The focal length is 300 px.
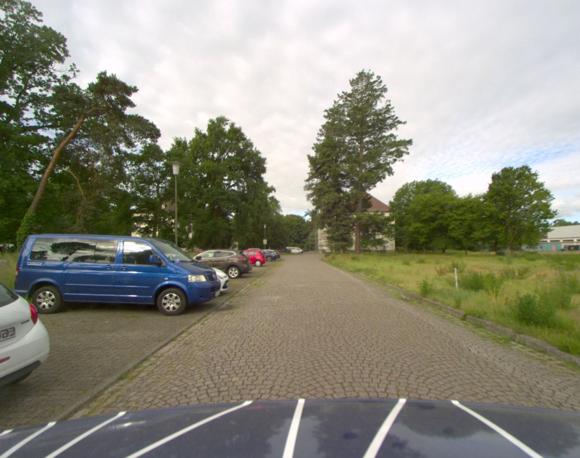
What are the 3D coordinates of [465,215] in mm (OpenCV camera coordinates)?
(28419, -2158, 47197)

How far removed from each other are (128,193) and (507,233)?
2017 inches

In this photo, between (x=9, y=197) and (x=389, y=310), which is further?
(x=9, y=197)

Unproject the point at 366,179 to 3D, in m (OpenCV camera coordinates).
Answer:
(11.42, -7.18, 44.00)

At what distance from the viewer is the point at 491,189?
126 feet

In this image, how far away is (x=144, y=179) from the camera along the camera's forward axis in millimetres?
44455

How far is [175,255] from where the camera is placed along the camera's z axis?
8841mm

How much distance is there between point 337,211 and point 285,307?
133 ft

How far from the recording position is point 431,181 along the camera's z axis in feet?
226

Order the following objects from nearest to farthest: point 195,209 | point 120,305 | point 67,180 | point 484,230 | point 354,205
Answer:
point 120,305
point 67,180
point 484,230
point 195,209
point 354,205

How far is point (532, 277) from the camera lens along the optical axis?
1444cm

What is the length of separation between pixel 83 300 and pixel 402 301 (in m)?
8.89

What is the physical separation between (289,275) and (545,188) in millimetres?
36394

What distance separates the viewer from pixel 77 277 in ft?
23.9

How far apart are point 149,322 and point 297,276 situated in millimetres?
10873

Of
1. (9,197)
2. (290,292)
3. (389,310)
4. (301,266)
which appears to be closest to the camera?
(389,310)

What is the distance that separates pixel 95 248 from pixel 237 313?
376cm

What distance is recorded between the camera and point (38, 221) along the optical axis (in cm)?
3338

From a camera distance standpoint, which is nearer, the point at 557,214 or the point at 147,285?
the point at 147,285

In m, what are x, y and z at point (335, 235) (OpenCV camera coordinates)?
(7.61, 1.16, 48.26)

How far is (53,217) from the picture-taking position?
106 ft

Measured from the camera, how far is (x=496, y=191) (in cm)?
3590
